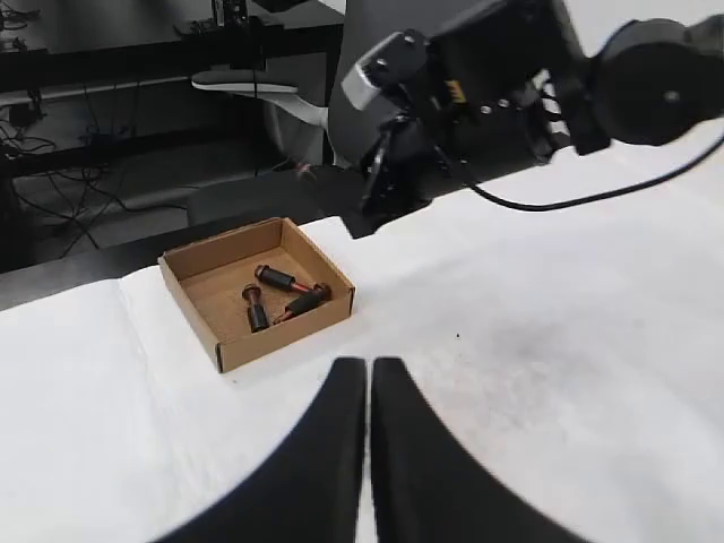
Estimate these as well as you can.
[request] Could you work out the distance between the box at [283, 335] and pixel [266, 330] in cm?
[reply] 2.5 centimeters.
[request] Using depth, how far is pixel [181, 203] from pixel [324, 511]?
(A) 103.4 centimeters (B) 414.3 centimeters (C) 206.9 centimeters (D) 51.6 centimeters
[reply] (C)
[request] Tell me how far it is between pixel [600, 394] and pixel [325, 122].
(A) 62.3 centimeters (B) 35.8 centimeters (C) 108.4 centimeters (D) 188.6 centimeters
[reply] (C)
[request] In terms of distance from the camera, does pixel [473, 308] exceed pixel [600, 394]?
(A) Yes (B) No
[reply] (A)
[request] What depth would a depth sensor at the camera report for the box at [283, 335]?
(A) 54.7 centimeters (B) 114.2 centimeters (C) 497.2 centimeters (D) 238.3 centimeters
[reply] (A)
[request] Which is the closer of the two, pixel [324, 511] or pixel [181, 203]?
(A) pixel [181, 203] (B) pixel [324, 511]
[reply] (B)
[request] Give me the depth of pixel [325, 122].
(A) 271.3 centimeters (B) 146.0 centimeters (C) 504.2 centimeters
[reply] (B)
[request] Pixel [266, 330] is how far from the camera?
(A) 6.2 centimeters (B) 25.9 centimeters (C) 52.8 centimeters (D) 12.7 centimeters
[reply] (C)
